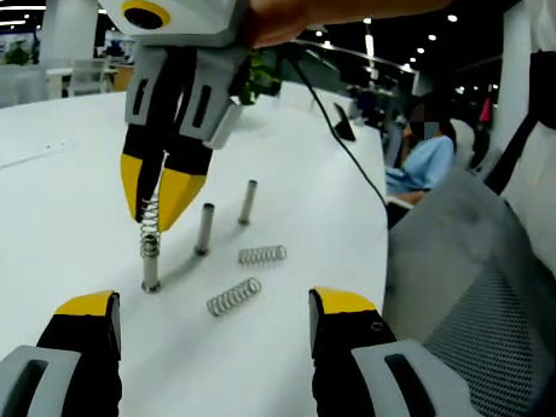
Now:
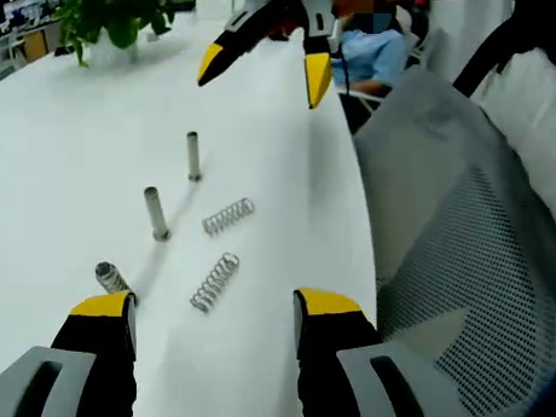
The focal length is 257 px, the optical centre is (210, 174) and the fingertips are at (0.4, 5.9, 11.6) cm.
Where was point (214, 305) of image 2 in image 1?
[228, 314]
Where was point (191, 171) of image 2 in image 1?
[242, 215]
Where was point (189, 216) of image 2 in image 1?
[228, 246]
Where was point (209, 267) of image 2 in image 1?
[233, 283]
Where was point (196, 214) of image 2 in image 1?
[235, 246]
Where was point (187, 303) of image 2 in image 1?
[204, 305]
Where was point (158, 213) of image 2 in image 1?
[208, 228]
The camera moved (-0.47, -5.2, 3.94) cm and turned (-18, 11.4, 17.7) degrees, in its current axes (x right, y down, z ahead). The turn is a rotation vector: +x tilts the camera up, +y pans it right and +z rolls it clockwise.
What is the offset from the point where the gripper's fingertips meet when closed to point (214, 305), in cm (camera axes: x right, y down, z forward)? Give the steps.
In image 1: (228, 314)
Lens distortion: large, but it has little effect on this depth
Corrected for the turn = (228, 314) rotated by (18, -11.4, -17.7) degrees = (204, 219)
Shift in y = 219 - 305 = -86 px
Pixels from centre = 219 - 174 = 45 px
Depth = (focal length * move down - pixels from centre * move ahead) / shift = (257 * (-5.2) - 45 * 3.94) / (-86) = (-1336.4 - 177.3) / (-86) = -1513.7 / (-86) = 17.6 cm
Right of the camera ~ 0.3 cm
Down from the camera ~ 9.9 cm
Offset = (right, down, depth) - fingertips = (0.3, 9.9, 17.6) - (0.4, 5.9, 11.6) = (-0.1, 4.0, 6.0) cm
If I closed now, would that point be between the fingertips? no
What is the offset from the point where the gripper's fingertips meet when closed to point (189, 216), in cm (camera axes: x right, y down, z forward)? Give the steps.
In image 1: (228, 246)
Lens distortion: small
Corrected for the turn = (228, 246) rotated by (18, -11.4, -17.7) degrees = (185, 164)
Shift in y = 164 - 216 = -52 px
Pixels from centre = 164 - 174 = -10 px
Depth = (focal length * move down - pixels from centre * move ahead) / shift = (257 * (-5.2) - (-10) * 3.94) / (-52) = (-1336.4 - (-39.4)) / (-52) = -1297 / (-52) = 24.9 cm
Right of the camera = (x - centre x) * depth / focal length = (189 - 210) * 24.9 / 257 = -2.0 cm
Down from the camera = (y - centre y) * depth / focal length = (216 - 174) * 24.9 / 257 = 4.1 cm
Offset = (right, down, depth) - fingertips = (-2.0, 4.1, 24.9) - (0.4, 5.9, 11.6) = (-2.4, -1.8, 13.3) cm
If I closed now, would that point be between the fingertips? no
